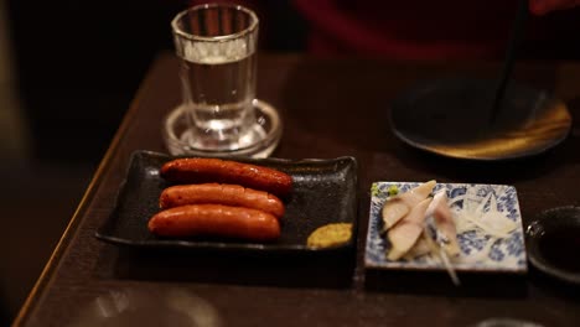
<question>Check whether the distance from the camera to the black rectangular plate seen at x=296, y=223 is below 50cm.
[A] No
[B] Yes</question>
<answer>[A] No</answer>
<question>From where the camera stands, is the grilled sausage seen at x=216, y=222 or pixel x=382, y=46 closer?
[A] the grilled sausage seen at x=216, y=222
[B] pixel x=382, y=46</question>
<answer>[A] the grilled sausage seen at x=216, y=222</answer>
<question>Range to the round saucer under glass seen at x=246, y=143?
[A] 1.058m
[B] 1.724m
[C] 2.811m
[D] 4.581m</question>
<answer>[A] 1.058m</answer>
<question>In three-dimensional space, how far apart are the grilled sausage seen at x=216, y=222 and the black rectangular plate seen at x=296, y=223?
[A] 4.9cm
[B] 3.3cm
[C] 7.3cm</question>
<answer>[C] 7.3cm</answer>
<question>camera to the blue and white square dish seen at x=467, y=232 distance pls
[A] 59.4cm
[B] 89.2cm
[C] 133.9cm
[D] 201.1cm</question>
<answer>[B] 89.2cm</answer>
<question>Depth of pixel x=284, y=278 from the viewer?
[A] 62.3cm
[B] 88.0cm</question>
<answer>[B] 88.0cm</answer>
